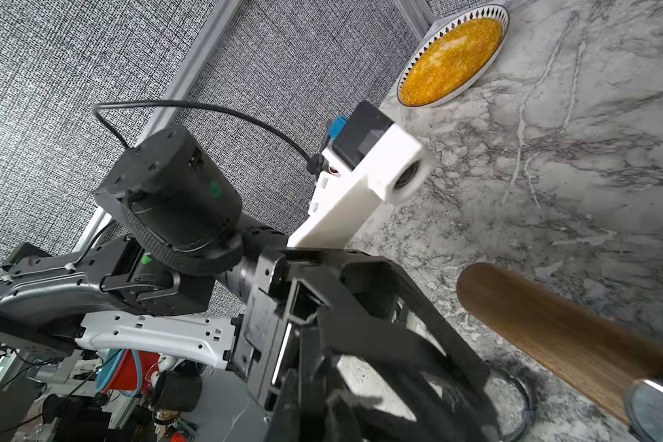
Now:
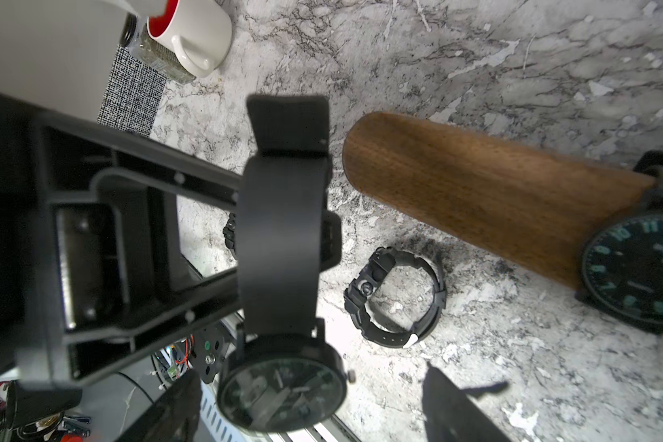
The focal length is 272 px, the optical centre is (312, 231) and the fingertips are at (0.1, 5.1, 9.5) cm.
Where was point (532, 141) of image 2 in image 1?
[629, 311]
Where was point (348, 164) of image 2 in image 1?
[460, 290]
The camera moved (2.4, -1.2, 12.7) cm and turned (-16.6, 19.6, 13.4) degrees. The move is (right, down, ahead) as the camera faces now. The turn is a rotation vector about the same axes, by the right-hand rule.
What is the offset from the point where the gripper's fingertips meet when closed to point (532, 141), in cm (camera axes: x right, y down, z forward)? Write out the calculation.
In image 1: (629, 311)
Lens distortion: small
Corrected for the turn = (629, 311) rotated by (16.6, -19.6, -13.4) degrees = (466, 174)
Disparity in x = 466 - 532 = -66 px
Pixels from centre = 466 - 312 = 154 px
Depth = (focal length * move right - pixels from centre * move ahead) / disparity = (272 * 2.4 - 154 * 12.7) / (-66) = (652.8 - 1955.8) / (-66) = -1303 / (-66) = 19.7 cm
Right of the camera ~ 16.0 cm
Down from the camera ~ -6.1 cm
Offset = (right, down, depth) - fingertips = (16.0, -6.1, 19.7) - (0.1, 5.1, 9.5) = (15.9, -11.2, 10.2) cm
Would the fingertips close on that exact spot? no
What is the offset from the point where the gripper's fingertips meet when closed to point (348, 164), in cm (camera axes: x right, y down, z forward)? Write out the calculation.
In image 1: (460, 290)
Lens distortion: small, but non-square pixels can throw off triangulation
Depth ~ 17.7 cm
Right of the camera ~ 2.3 cm
Down from the camera ~ -4.1 cm
Offset = (right, down, depth) - fingertips = (2.3, -4.1, 17.7) - (0.1, 5.1, 9.5) = (2.2, -9.2, 8.2) cm
Would the fingertips close on that exact spot? no
